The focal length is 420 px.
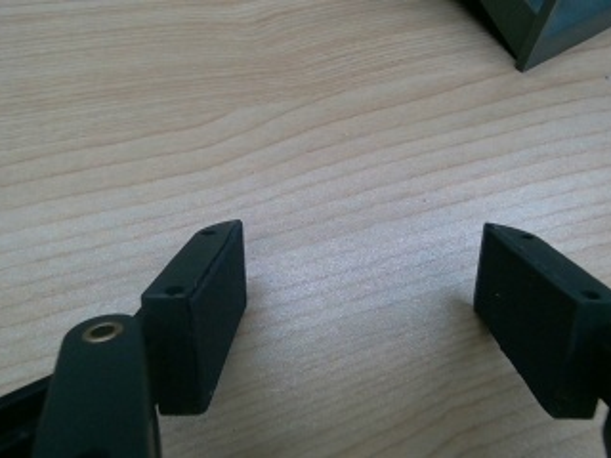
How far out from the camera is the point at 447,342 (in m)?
0.105

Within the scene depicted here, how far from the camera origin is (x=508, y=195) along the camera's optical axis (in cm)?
12.6

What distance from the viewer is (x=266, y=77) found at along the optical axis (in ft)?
0.501

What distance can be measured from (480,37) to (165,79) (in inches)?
4.87

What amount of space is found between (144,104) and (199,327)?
0.348 ft

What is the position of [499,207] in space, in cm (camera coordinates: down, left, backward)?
(-0.7, -5.9, -12.4)

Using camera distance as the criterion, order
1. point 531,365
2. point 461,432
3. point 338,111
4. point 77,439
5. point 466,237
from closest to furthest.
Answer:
point 77,439 → point 531,365 → point 461,432 → point 466,237 → point 338,111

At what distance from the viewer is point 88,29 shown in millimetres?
167

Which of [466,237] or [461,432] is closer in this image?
[461,432]

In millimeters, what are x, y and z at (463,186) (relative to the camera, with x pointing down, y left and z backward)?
(-13, -49, -128)

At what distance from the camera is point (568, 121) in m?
0.141

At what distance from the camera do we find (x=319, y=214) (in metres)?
0.124

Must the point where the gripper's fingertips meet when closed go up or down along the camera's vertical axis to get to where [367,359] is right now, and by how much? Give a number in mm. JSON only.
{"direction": "down", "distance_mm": 25}

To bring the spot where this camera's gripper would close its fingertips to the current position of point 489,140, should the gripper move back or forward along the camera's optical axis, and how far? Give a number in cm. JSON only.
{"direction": "forward", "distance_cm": 2.4}

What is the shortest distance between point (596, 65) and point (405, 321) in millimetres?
131

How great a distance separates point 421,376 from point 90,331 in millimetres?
74

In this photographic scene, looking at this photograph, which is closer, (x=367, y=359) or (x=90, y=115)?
(x=367, y=359)

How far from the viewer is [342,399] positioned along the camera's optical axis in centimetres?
9.9

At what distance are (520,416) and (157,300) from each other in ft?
0.286

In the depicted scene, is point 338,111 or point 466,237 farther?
point 338,111

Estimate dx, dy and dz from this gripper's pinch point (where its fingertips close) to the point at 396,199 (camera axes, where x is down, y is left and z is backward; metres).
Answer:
(-0.017, -0.013, -0.013)

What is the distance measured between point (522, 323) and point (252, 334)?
0.207ft

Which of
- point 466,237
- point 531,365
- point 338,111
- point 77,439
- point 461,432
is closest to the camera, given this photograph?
point 77,439

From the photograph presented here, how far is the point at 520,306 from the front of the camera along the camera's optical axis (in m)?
0.077

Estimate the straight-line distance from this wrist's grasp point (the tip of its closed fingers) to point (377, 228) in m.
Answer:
0.013

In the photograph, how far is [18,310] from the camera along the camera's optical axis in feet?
0.363

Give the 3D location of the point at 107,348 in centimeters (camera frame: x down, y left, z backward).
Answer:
(1.7, 2.9, -6.1)
